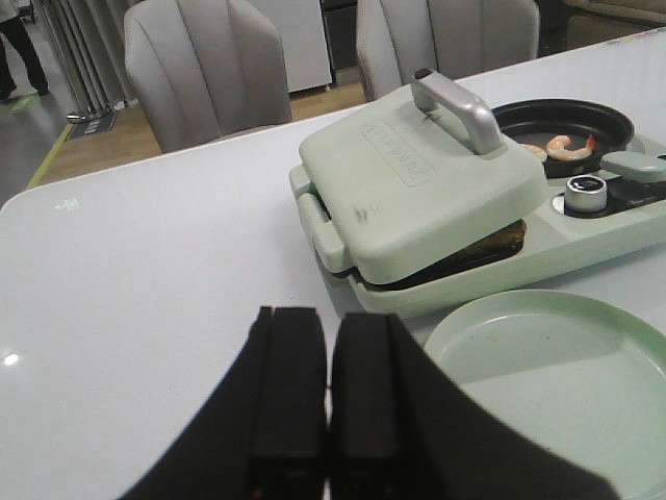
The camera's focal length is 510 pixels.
Distance from the surface at (308, 278) to the surface at (146, 308), in cm? Digits only.
17.2

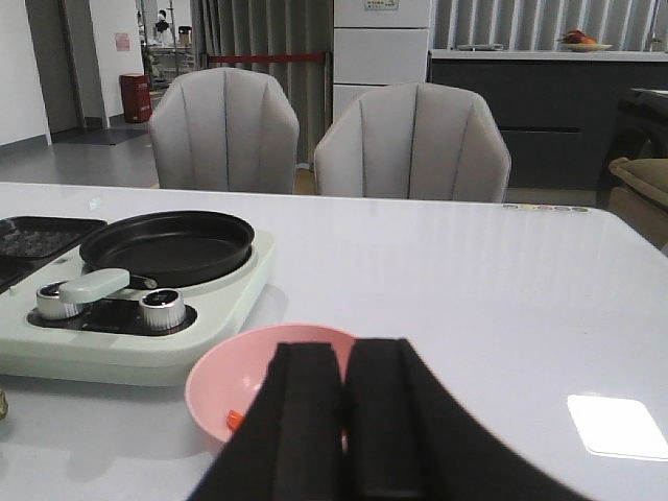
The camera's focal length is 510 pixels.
Distance from the surface at (592, 444) to the surface at (653, 470), in cm? Digits only.
3.9

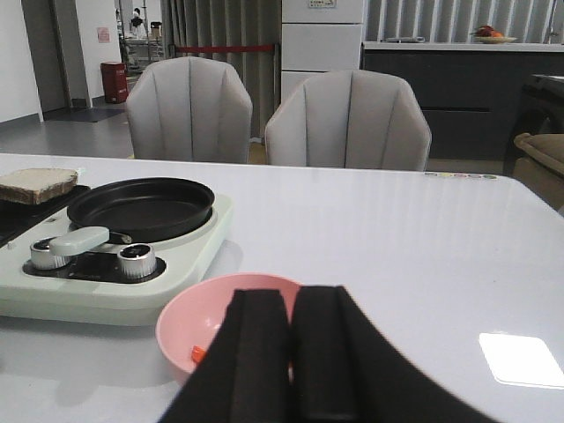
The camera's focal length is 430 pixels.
Distance from the surface at (318, 33) to the surface at (159, 104), in cm? Digits only.
175.6

